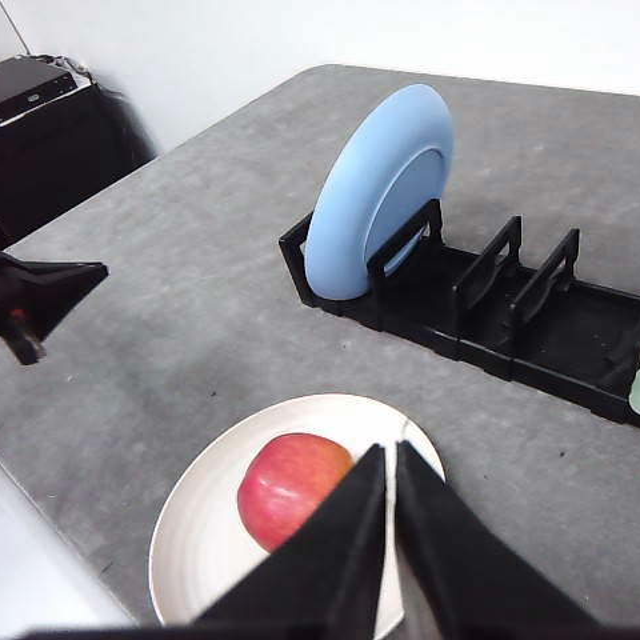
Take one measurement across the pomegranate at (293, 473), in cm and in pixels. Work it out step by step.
Real size ~ 7.3 cm
Endpoints: (245, 527), (325, 439)
Size in pixels = sqrt((325 - 245)**2 + (527 - 439)**2) = 119 px
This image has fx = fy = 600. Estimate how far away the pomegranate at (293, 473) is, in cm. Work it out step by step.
Depth = focal length * real size / size in pixels = 600 * 7.3 / 119 = 36.8 cm
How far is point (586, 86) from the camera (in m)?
0.81
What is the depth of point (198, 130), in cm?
152.7
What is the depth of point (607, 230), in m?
0.59
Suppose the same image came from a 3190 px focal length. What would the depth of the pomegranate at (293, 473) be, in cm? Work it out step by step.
Depth = focal length * real size / size in pixels = 3190 * 7.3 / 119 = 195.7 cm
